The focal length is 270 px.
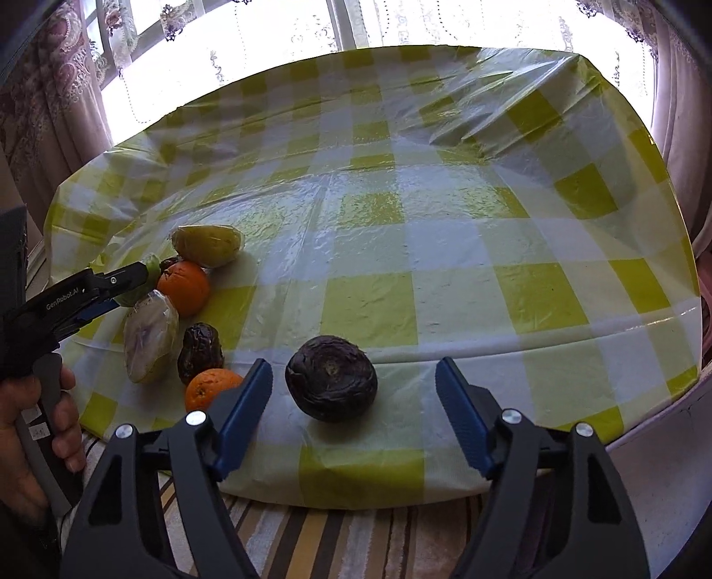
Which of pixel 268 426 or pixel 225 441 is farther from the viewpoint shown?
pixel 268 426

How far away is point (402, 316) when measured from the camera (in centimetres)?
15.7

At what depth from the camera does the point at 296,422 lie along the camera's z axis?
4.93 inches

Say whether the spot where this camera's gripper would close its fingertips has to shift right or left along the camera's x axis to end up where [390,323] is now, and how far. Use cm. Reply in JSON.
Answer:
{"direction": "right", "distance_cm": 1.9}

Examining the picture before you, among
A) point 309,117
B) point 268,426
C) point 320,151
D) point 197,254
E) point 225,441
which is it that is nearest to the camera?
point 225,441

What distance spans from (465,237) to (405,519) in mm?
187

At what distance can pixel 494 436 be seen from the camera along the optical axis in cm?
6.5

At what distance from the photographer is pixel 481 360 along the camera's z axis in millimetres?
129

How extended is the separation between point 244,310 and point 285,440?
0.326 ft

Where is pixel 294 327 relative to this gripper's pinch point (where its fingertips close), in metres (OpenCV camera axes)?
(-0.038, -0.015, 0.037)

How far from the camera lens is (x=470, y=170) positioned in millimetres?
263

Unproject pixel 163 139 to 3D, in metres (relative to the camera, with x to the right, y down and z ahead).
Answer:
(-0.458, -0.367, 0.458)

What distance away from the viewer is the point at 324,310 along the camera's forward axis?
171 mm

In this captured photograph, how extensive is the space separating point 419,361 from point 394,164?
0.247m

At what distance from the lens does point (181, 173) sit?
451 mm

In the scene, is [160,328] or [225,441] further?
[160,328]

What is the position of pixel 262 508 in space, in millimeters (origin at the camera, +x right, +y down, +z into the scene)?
(-46, 107, 99)

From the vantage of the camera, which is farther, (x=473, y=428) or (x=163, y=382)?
(x=163, y=382)

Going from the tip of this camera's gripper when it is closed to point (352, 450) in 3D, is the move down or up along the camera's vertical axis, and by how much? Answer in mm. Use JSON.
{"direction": "down", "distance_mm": 35}

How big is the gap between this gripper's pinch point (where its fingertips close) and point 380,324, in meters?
0.036

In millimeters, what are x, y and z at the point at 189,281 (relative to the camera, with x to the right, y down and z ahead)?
(-122, -9, 176)

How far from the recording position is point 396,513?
0.098 m

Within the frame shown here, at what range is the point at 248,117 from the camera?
451 mm

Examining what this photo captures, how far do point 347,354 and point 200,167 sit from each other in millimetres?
531

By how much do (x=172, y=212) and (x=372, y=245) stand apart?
36.0 centimetres

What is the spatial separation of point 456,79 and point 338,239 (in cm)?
38.9

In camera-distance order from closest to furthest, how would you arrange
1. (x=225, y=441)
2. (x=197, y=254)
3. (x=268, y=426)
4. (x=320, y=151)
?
(x=225, y=441)
(x=268, y=426)
(x=197, y=254)
(x=320, y=151)
